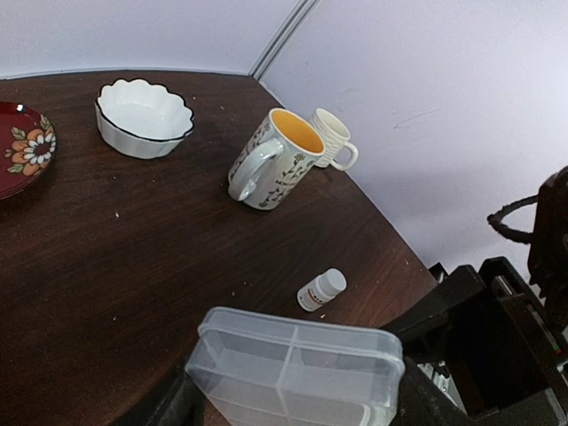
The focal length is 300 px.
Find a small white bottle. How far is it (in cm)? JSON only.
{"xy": [326, 286], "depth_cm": 33.0}
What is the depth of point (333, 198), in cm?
56.9
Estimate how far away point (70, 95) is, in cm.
32.2
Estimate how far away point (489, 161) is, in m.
0.553
